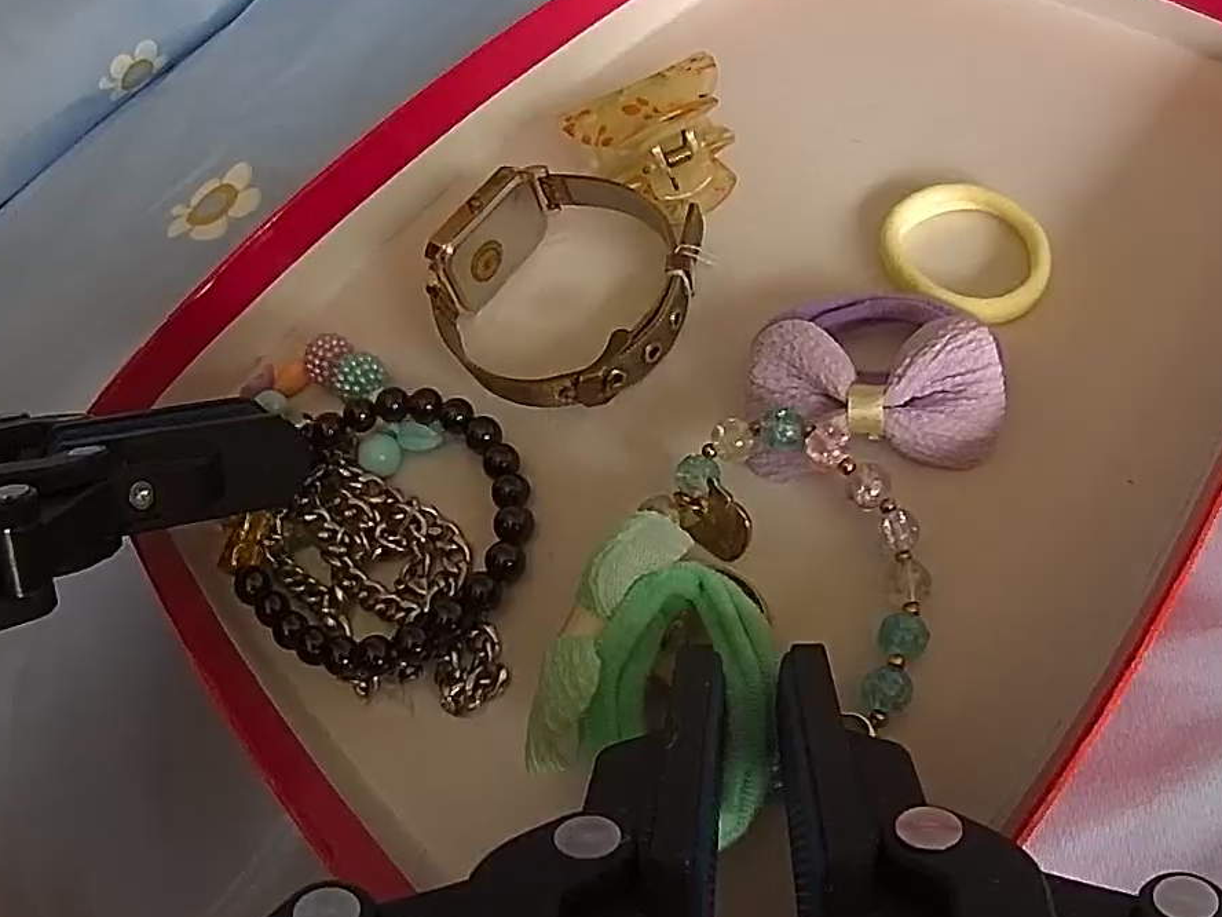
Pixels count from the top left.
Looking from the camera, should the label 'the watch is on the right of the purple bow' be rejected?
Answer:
yes
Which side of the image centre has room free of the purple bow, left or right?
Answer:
left
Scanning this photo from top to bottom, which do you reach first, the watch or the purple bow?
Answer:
the watch
